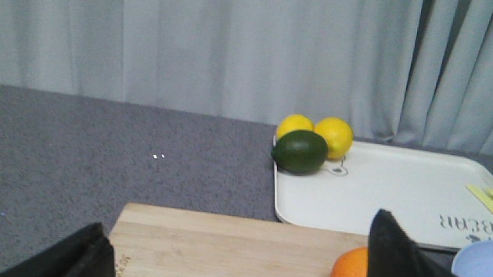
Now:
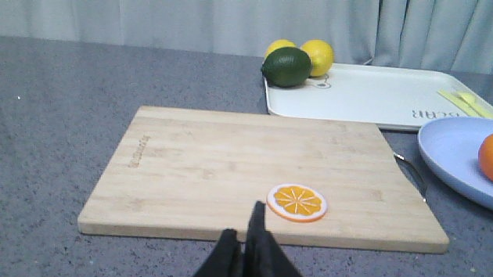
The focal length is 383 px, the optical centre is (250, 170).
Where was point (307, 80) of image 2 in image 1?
[321, 165]
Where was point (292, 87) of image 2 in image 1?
[304, 173]
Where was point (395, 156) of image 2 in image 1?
out of view
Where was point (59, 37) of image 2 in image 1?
[54, 89]
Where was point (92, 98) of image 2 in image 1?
[75, 182]
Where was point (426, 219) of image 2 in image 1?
out of view
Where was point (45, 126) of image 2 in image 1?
[12, 226]
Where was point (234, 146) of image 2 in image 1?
out of view
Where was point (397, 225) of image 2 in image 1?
out of view
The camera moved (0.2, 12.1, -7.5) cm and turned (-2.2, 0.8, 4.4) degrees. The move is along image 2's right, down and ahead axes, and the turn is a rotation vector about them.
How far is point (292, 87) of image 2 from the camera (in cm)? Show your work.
Match in image 1: (304, 173)
Lens distortion: small
Without the rotation = (304, 173) rotated by (2.2, -0.8, -4.4) degrees = (298, 154)
Disparity in y = 154 - 87 = 67 px
Pixels from centre = 154 - 170 = -16 px
Depth = (focal length * move down - pixels from centre * move ahead) / disparity = (383 * 12.1 - (-16) * (-7.5)) / 67 = (4634.3 - 120) / 67 = 4514.3 / 67 = 67.4 cm
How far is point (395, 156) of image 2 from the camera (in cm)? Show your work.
Match in image 1: out of view, so can't triangulate
Estimated depth: about 48.8 cm
